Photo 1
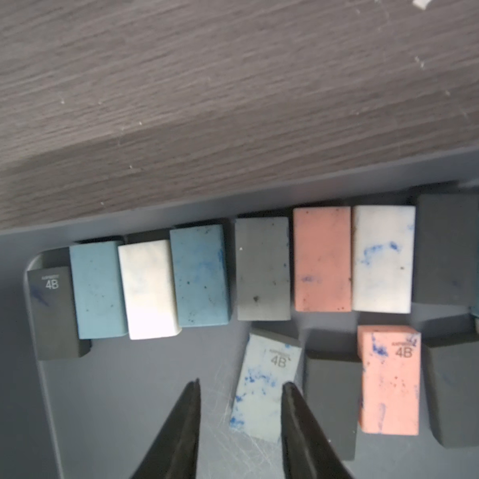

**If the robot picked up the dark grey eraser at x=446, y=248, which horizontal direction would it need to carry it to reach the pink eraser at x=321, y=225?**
left

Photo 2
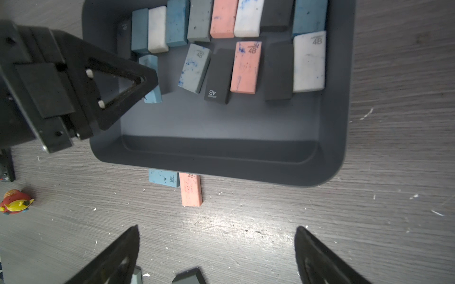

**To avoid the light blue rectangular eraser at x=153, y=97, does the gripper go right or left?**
right

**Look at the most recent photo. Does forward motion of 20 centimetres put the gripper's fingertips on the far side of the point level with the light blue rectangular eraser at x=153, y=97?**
yep

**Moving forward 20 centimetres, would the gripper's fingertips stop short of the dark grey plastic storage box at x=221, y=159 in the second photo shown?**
nope

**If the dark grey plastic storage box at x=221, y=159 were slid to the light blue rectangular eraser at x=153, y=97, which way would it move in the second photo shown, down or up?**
up

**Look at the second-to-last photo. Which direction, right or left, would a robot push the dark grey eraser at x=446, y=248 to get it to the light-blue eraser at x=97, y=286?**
left

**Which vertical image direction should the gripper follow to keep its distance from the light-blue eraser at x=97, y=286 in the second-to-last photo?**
down

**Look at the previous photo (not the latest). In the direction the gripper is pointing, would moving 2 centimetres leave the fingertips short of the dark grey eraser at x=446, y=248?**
yep

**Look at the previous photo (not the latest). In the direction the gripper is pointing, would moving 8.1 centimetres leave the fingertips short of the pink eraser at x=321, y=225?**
nope

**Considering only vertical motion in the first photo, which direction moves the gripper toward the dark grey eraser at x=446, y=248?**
up

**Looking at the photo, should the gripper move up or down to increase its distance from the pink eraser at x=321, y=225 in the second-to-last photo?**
down

